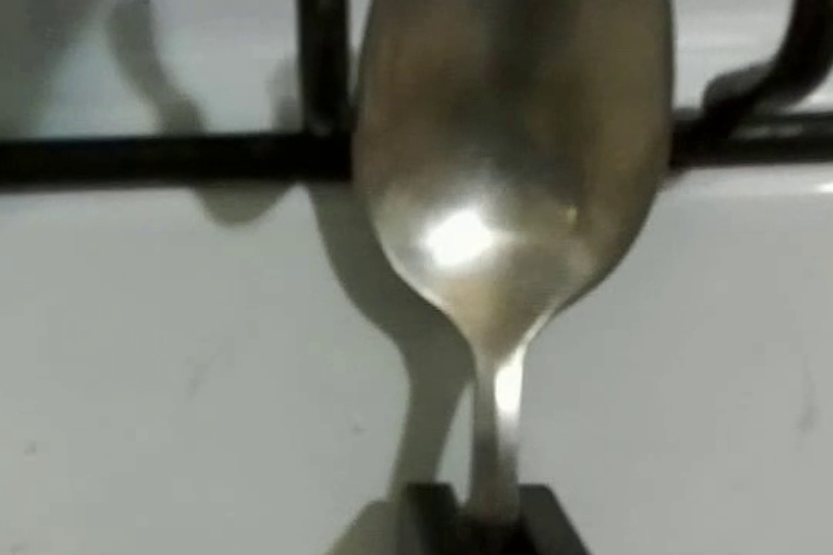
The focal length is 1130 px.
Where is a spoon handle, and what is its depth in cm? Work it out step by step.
Location: (502, 373)
Opposite edges: (491, 526), (498, 358)
Apparent span = sqrt((498 - 491)**2 + (526 - 358)**2) = 168 px
Actual span ~ 2.4 cm
Depth = focal length * actual span / apparent span = 1130 * 2.4 / 168 = 16.1 cm
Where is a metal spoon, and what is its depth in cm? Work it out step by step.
Location: (515, 45)
Opposite edges: (364, 198), (649, 208)
Apparent span = sqrt((649 - 364)**2 + (208 - 198)**2) = 285 px
Actual span ~ 3.7 cm
Depth = focal length * actual span / apparent span = 1130 * 3.7 / 285 = 14.7 cm
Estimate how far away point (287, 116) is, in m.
0.170
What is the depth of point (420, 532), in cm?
15.2
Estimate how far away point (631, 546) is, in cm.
17.9
